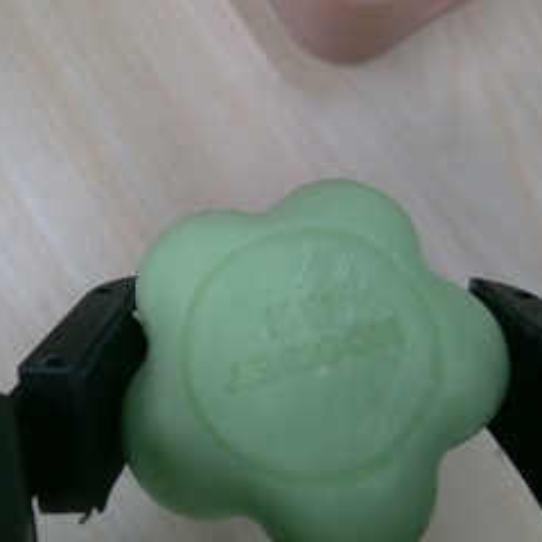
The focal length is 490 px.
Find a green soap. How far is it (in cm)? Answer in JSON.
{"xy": [321, 376], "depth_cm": 6.7}
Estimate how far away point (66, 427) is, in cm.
6.6
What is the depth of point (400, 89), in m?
0.164
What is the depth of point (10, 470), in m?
0.054
